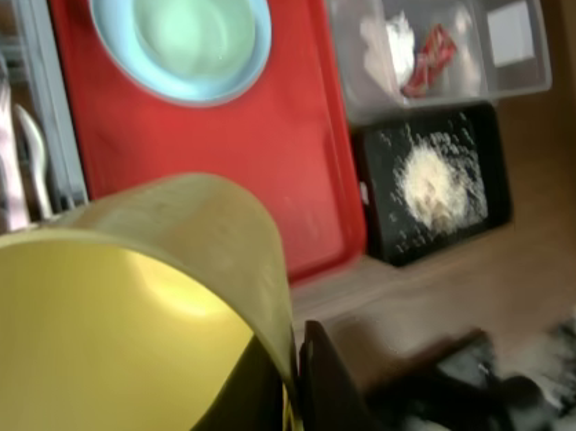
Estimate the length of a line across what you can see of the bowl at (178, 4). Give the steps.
Real size: about 17.5 cm
Opposite edges: (94, 20), (269, 20)
Size in the image = 269 - 94 = 175 px
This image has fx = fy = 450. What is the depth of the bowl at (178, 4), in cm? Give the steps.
Distance from the camera = focal length * real size / size in the image = 450 * 17.5 / 175 = 45.0 cm
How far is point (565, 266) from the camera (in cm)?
79.4
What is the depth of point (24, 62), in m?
0.376
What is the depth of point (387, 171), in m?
0.594
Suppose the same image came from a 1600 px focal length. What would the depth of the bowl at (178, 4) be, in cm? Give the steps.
Distance from the camera = focal length * real size / size in the image = 1600 * 17.5 / 175 = 160.0 cm
